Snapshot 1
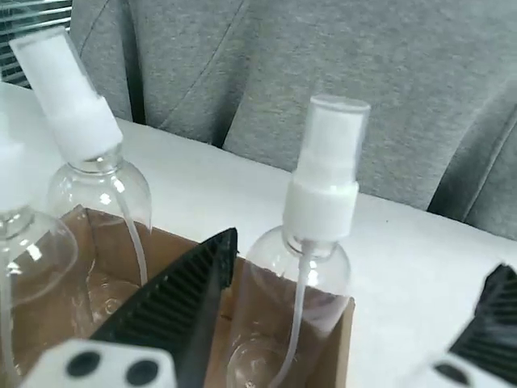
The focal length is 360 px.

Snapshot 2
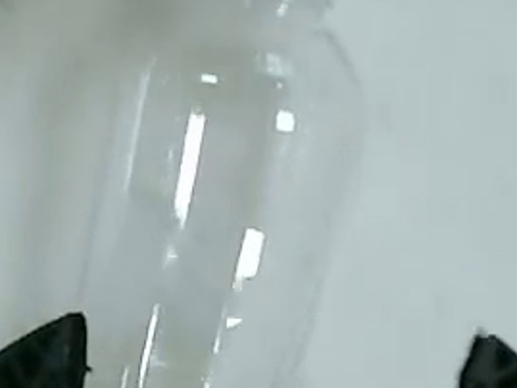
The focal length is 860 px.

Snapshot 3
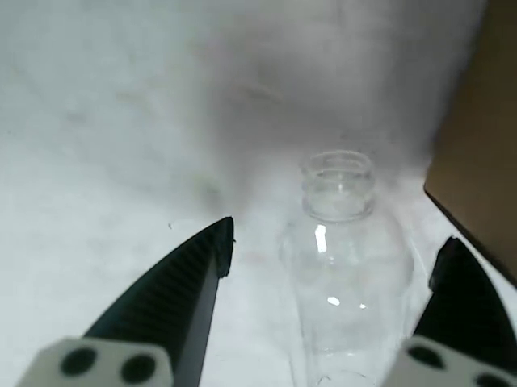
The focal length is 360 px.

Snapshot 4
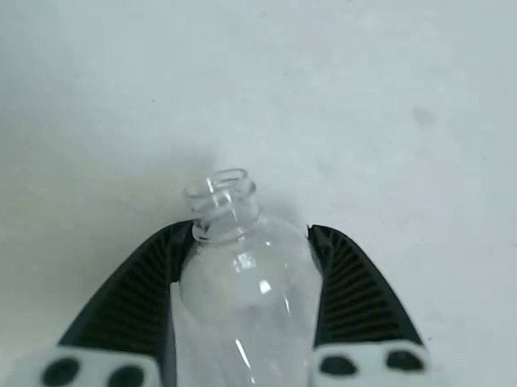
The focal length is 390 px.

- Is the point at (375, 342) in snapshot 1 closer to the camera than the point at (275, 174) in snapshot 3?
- No.
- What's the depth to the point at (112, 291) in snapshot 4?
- Approx. 96 millimeters.
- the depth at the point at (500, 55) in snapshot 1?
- Approx. 284 millimeters.
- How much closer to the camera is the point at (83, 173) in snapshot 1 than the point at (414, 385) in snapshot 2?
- 58 millimeters.
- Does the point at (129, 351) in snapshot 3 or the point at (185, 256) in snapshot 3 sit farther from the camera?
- The point at (185, 256) in snapshot 3.
